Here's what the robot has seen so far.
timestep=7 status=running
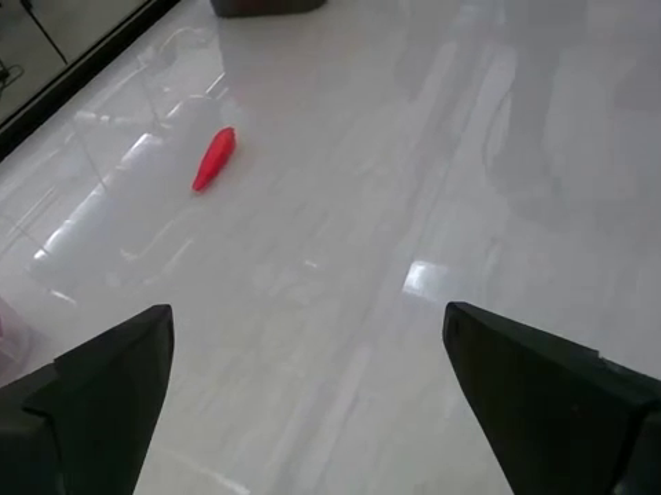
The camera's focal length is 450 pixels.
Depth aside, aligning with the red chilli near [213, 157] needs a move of 1.9 inches to the left and 0.4 inches up.
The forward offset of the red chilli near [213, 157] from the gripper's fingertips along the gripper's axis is 9.2 inches.
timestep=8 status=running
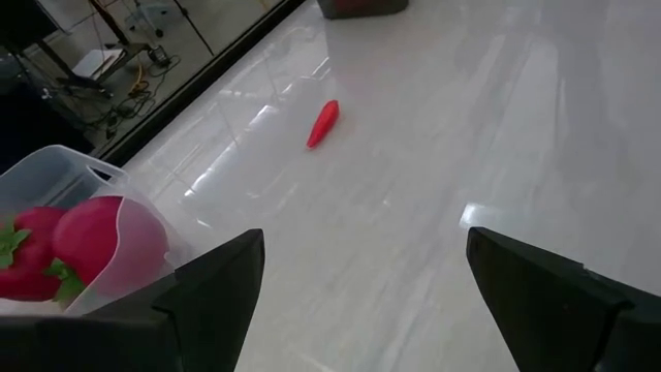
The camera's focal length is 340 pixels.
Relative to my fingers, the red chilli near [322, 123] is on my left.
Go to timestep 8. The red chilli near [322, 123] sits 12.9 inches from the camera.
